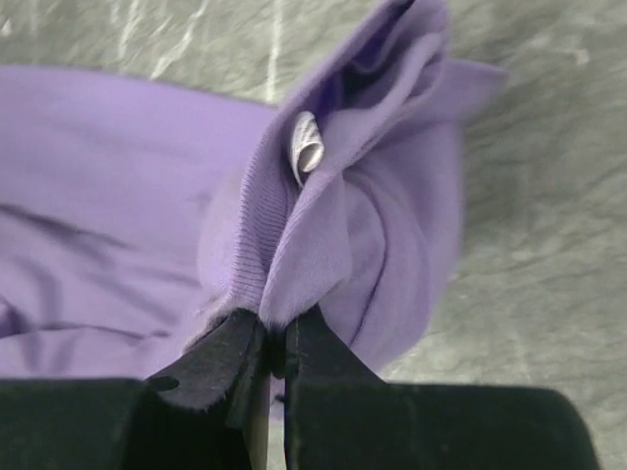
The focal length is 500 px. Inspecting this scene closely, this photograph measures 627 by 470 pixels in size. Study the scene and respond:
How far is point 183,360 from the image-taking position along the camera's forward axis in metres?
0.09

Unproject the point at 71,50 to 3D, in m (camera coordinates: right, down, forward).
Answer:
(-0.162, -0.124, 0.325)

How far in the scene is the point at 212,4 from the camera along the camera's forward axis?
0.944 feet

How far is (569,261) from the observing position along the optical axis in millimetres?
242

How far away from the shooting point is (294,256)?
0.12 meters

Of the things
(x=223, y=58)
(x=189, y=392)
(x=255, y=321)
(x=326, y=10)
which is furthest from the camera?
(x=223, y=58)

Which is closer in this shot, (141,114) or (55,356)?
(141,114)

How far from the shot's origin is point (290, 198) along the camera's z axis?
136mm

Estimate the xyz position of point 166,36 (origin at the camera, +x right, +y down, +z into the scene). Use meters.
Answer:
(-0.090, -0.122, 0.300)

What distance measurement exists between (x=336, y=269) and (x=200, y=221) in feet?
0.60

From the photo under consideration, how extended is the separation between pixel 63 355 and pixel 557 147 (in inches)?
12.71

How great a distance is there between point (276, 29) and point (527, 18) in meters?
0.13

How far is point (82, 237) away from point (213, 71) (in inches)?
5.36

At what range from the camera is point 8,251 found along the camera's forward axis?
328 mm

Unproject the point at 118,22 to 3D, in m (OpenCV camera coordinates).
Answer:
(-0.124, -0.136, 0.311)

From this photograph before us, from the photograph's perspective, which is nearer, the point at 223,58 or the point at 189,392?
the point at 189,392

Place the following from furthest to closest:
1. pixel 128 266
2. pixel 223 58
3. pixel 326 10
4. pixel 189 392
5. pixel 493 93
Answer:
pixel 128 266, pixel 223 58, pixel 326 10, pixel 493 93, pixel 189 392

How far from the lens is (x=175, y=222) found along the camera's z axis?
30.4 cm

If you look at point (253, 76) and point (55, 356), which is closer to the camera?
point (253, 76)

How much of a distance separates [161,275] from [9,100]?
6.02 inches

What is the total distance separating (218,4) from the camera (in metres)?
0.29

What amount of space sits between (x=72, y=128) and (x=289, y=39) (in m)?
0.15

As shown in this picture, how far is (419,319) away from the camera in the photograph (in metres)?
0.19
